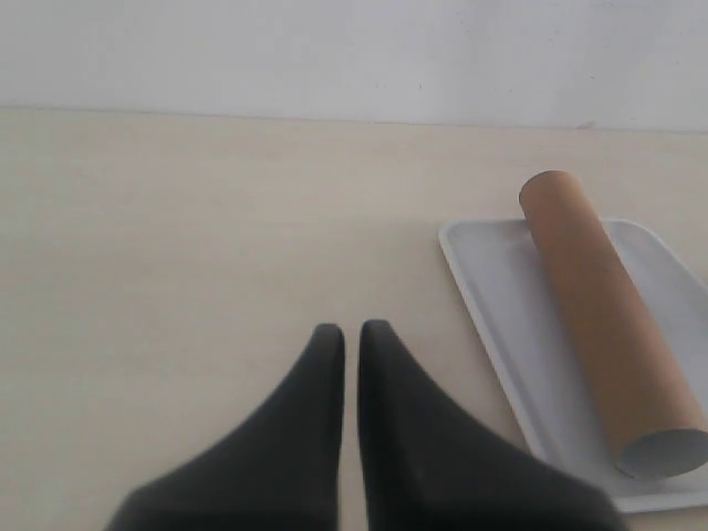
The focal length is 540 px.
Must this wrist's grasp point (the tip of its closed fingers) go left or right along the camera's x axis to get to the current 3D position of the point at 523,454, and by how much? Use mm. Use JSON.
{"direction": "right", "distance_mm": 20}

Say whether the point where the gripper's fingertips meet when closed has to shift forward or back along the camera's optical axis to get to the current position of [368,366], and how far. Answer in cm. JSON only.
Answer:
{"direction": "back", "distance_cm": 2.3}

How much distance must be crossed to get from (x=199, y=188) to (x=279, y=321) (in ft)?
0.653

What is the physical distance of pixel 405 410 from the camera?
0.079 meters

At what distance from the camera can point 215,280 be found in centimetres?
40.7

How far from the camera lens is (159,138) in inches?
23.52

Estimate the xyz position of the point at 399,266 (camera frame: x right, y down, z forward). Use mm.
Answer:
(38, 20, 436)

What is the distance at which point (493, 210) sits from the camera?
1.703 ft

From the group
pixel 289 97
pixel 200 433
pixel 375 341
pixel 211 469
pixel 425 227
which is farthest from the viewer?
pixel 289 97

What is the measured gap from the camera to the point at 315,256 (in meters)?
0.440

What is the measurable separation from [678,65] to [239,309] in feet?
2.000

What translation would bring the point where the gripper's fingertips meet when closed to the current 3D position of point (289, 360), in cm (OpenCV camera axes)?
(-4.2, 4.4, 22.8)

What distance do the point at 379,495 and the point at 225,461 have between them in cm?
2.7

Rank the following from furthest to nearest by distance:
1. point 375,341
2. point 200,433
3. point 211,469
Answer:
point 200,433 → point 375,341 → point 211,469

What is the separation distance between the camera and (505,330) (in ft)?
1.256

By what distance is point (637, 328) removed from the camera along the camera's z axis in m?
0.322

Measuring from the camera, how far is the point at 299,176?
0.550 metres

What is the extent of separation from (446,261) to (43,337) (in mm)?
293

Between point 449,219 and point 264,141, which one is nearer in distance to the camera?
point 449,219

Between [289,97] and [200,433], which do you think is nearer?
[200,433]

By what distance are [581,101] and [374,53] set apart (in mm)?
269

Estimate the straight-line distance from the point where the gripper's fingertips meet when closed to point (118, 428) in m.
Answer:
0.231

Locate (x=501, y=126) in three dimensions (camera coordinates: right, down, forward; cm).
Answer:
(19.1, -14.5, 69.6)

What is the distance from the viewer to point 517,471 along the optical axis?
0.062 metres

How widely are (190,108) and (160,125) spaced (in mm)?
44

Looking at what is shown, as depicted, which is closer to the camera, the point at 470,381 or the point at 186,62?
the point at 470,381

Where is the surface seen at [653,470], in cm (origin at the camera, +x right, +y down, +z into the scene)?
(16.1, 12.3, 29.4)
